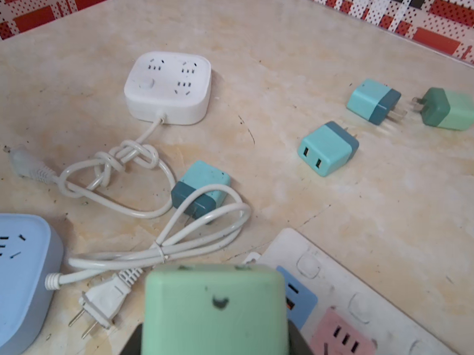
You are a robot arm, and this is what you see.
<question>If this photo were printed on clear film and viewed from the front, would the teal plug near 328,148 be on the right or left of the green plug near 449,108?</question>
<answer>left</answer>
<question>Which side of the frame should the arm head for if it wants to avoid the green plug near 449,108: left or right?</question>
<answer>left</answer>
